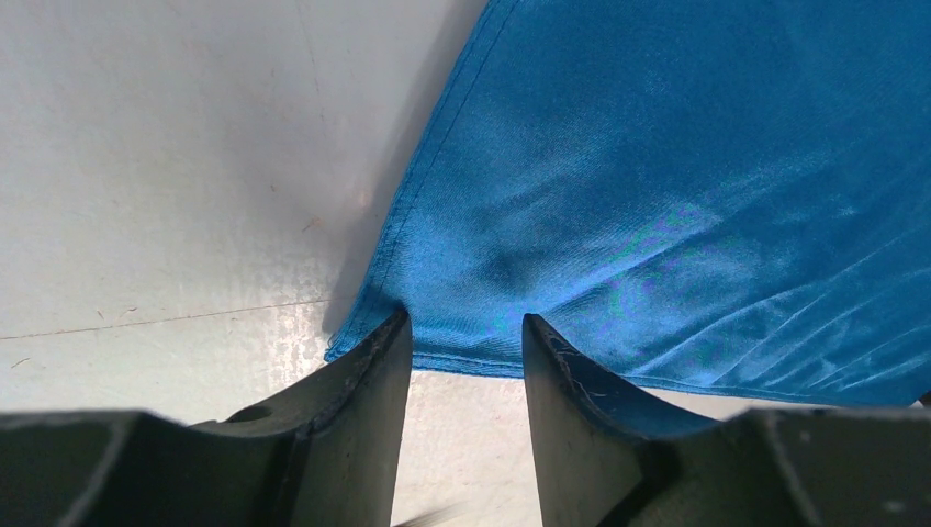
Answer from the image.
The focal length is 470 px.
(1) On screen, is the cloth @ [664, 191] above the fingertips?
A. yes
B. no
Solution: A. yes
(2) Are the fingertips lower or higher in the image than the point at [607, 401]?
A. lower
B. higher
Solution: B. higher
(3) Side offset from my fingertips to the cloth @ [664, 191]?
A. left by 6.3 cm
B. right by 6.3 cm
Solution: B. right by 6.3 cm
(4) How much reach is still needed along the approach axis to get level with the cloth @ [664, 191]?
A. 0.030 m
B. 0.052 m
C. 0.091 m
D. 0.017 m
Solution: A. 0.030 m
